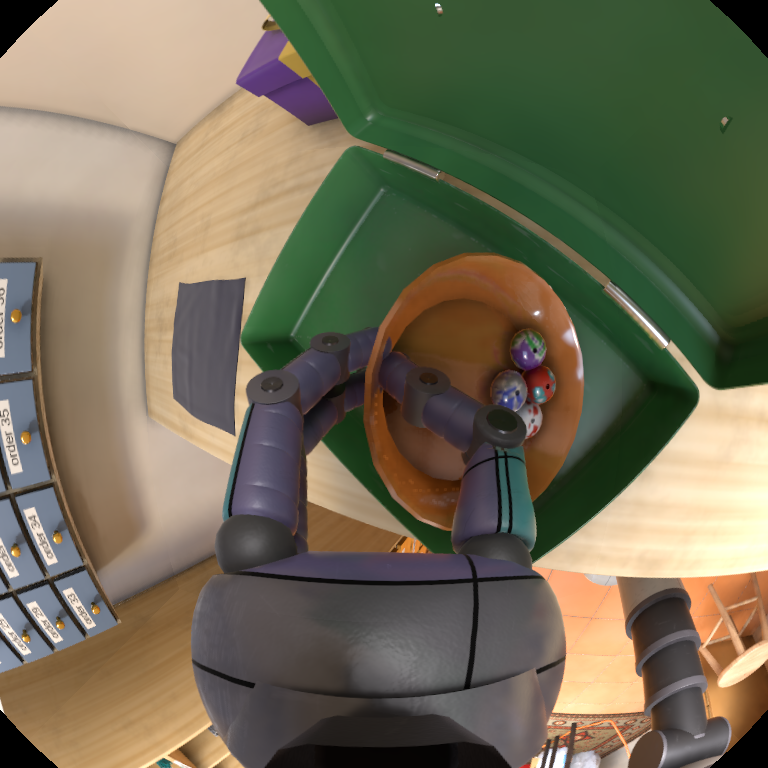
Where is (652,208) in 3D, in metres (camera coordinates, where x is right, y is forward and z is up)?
(0.106, 0.071, 0.069)

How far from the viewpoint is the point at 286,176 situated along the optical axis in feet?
0.81

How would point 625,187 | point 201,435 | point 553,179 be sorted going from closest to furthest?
1. point 625,187
2. point 553,179
3. point 201,435

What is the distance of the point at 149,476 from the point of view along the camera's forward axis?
479 mm

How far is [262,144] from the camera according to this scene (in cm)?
26.2

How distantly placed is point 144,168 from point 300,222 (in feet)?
1.80

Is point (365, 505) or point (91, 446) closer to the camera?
point (365, 505)

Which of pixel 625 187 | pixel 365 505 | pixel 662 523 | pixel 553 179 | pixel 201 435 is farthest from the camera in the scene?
pixel 201 435

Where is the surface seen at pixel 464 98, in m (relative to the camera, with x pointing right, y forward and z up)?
(0.037, 0.093, 0.132)

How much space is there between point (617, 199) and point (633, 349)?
0.08 metres

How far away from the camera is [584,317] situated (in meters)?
0.15

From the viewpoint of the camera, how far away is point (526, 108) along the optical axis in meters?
0.08

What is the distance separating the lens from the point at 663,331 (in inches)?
3.61

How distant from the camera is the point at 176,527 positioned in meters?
0.53

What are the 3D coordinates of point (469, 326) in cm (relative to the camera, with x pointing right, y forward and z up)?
(3.4, 11.5, 2.3)

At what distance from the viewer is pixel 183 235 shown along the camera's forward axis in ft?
1.15

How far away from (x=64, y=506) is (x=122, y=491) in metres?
0.22

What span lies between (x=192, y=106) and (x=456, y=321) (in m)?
0.62

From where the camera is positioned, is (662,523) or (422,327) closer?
(422,327)

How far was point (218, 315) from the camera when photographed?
1.020 ft

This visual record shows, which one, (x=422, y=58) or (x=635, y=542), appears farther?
(x=635, y=542)

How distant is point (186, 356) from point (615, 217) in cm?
46.0

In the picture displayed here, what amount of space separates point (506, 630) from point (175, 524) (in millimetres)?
765
